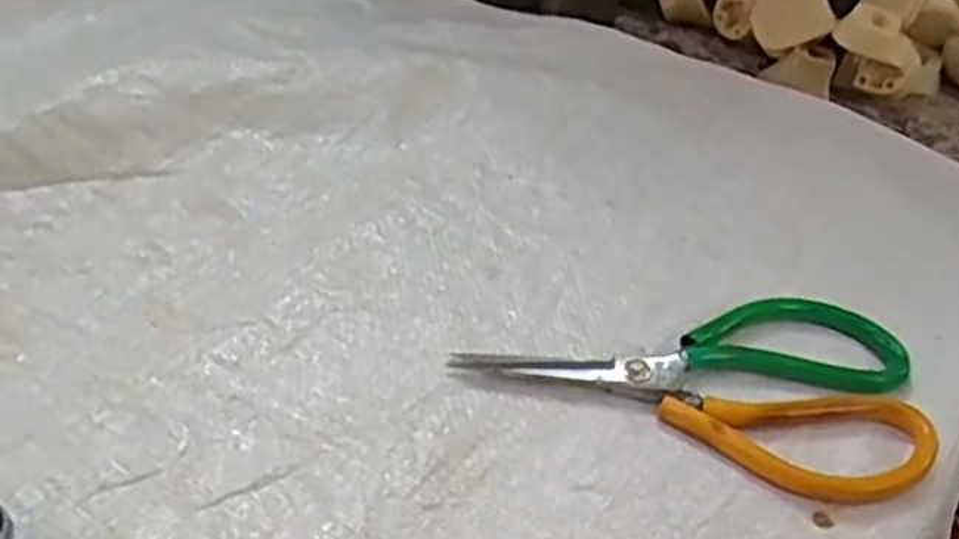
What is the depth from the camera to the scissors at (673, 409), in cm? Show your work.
Opposite edges: (465, 352), (877, 500)
True size parallel to the image plane ≈ 18.7 cm
Apparent size = sqrt((877 - 465)^2 + (500 - 352)^2) = 438 px
Focal length ≈ 1000 px
Depth = focal length * true size / apparent size = 1000 * 18.7 / 438 = 42.7 cm
